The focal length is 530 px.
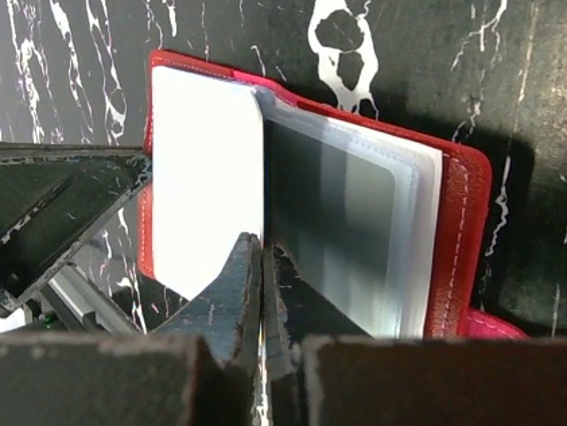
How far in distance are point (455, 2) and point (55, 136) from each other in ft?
0.996

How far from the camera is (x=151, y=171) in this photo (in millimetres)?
229

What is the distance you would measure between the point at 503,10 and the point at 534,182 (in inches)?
1.45

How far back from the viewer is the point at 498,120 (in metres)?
0.115

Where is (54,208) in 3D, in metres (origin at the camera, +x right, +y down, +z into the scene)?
(-0.096, -0.002, 0.218)

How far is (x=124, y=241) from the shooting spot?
0.990ft

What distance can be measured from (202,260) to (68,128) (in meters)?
0.175

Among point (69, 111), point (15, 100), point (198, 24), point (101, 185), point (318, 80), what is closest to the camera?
point (318, 80)

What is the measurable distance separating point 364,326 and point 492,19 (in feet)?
0.295

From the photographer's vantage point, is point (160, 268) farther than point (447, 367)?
Yes

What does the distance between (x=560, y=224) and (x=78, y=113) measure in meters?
0.274

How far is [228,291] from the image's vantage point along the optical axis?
3.94 inches

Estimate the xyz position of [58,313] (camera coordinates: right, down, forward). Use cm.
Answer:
(-16.8, 7.4, 39.2)

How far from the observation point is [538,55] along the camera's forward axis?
0.105 metres

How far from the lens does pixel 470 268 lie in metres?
0.129

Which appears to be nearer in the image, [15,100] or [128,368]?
[128,368]

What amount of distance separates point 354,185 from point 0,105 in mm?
412

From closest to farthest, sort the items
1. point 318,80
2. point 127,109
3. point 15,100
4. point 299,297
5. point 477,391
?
point 477,391, point 299,297, point 318,80, point 127,109, point 15,100

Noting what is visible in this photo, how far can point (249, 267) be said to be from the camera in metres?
0.115

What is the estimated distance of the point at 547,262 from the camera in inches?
4.57

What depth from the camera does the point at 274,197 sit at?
17.3cm

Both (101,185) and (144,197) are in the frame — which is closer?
(101,185)

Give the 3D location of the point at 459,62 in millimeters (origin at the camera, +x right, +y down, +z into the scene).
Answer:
(40, -34, 118)
